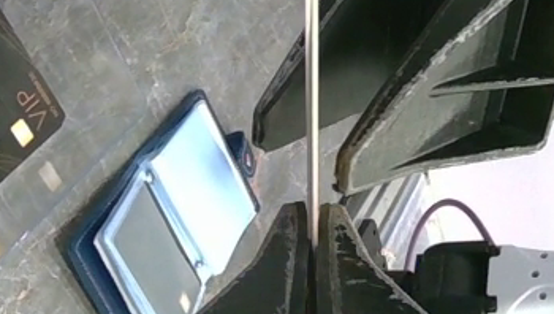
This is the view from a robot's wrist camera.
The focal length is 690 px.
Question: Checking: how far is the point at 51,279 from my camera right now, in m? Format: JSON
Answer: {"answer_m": 0.352}

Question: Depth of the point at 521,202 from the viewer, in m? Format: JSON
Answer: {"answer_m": 0.840}

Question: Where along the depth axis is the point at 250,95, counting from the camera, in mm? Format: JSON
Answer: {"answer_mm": 529}

